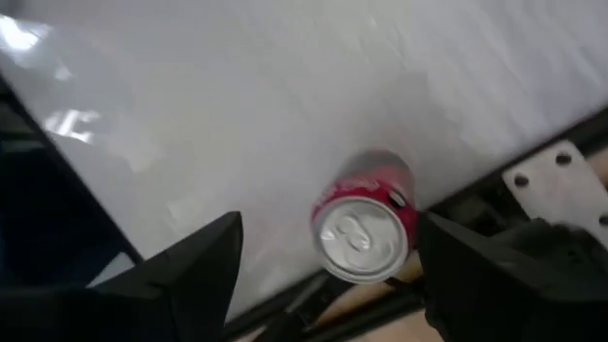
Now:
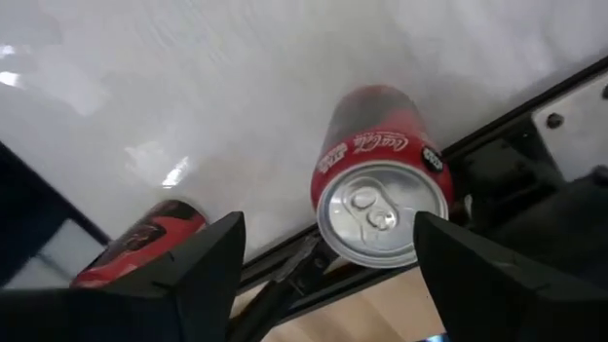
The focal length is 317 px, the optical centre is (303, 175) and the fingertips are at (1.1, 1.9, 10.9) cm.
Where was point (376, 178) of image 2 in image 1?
[355, 210]
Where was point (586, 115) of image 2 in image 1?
[546, 178]
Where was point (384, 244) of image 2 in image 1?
[363, 263]
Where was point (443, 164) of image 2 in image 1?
[406, 203]
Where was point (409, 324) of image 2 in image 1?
out of view
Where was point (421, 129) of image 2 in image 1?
[399, 181]
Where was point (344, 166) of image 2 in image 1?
[332, 200]
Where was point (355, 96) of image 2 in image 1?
[357, 155]
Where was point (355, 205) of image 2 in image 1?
[339, 230]
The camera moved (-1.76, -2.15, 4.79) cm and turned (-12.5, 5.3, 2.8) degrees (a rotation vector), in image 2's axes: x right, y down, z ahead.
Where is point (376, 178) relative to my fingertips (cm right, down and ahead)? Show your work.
In image 1: (355, 210)
Lens distortion: small
Without the rotation = (355, 210) rotated by (12.5, -5.3, -2.8) degrees = (325, 139)
Parallax in x = 325 - 376 = -51 px
Pixels from centre = 325 - 303 = 22 px
Depth = (focal length * move right - pixels from centre * move ahead) / parallax = (317 * (-1.76) - 22 * 4.79) / (-51) = (-557.92 - 105.38) / (-51) = -663.3 / (-51) = 13.0 cm
Right of the camera = (x - centre x) * depth / focal length = (376 - 303) * 13.0 / 317 = 3.0 cm
Down from the camera = (y - centre y) * depth / focal length = (178 - 175) * 13.0 / 317 = 0.1 cm
Offset = (right, down, depth) - fingertips = (3.0, 0.1, 13.0) - (1.1, 1.9, 10.9) = (1.9, -1.8, 2.1) cm
Between the fingers? no
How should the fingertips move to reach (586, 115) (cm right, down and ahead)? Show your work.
In image 1: (546, 178)
Lens distortion: small
Without the rotation = (546, 178) rotated by (12.5, -5.3, -2.8) degrees = (506, 99)
Parallax in x = 506 - 586 = -80 px
Pixels from centre = 506 - 303 = 203 px
Depth = (focal length * move right - pixels from centre * move ahead) / parallax = (317 * (-1.76) - 203 * 4.79) / (-80) = (-557.92 - 972.37) / (-80) = -1530.29 / (-80) = 19.1 cm
Right of the camera ~ 17.3 cm
Down from the camera ~ -3.6 cm
Offset = (right, down, depth) - fingertips = (17.3, -3.6, 19.1) - (1.1, 1.9, 10.9) = (16.2, -5.5, 8.2) cm
Between the fingers? no
